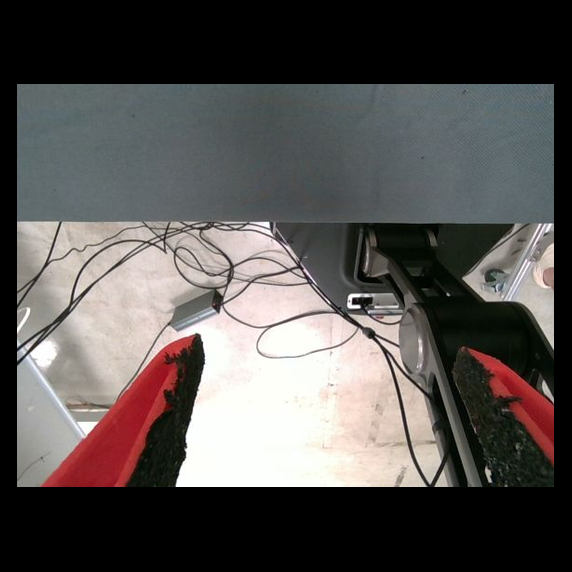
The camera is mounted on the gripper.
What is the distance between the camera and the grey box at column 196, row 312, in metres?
1.39
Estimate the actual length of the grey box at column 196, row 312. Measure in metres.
0.23
